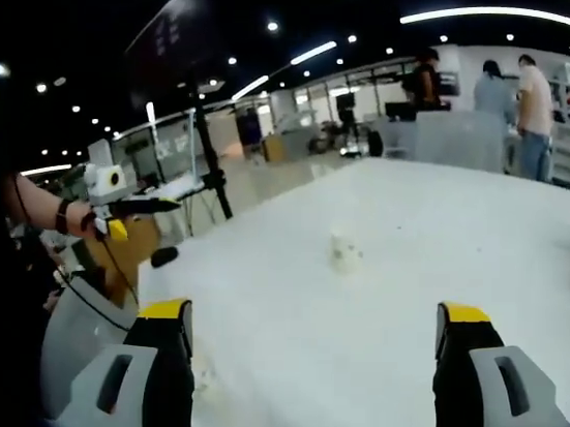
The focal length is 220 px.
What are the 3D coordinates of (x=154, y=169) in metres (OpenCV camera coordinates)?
(-4.073, -1.321, 5.840)

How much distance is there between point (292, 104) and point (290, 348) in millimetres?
6299

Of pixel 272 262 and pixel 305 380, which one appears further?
pixel 272 262

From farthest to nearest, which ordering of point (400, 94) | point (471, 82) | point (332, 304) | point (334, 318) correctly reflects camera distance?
point (400, 94) → point (471, 82) → point (332, 304) → point (334, 318)

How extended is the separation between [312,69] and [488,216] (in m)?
6.250

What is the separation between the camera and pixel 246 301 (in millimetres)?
376

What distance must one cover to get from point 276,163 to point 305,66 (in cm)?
293.3

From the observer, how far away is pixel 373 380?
0.187m

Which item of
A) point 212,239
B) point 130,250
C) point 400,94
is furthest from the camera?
point 400,94

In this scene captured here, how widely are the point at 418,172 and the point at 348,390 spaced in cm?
87.1

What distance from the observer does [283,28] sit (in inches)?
118.96

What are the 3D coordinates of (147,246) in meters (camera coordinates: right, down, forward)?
(-1.241, 0.297, 1.674)

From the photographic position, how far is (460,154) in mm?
739

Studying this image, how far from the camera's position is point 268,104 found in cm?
564.8

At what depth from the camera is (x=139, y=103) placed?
2.285 feet

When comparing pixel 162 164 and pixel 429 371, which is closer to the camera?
pixel 429 371

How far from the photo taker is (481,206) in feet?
1.418

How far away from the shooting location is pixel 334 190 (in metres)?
0.791

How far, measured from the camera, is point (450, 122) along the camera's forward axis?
0.750 meters

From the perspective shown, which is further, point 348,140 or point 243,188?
point 348,140

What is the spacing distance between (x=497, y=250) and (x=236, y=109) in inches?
252.25

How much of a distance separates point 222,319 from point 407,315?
0.983 ft

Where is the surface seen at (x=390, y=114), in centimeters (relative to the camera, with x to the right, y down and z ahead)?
(235.8, -228.8, 423.1)
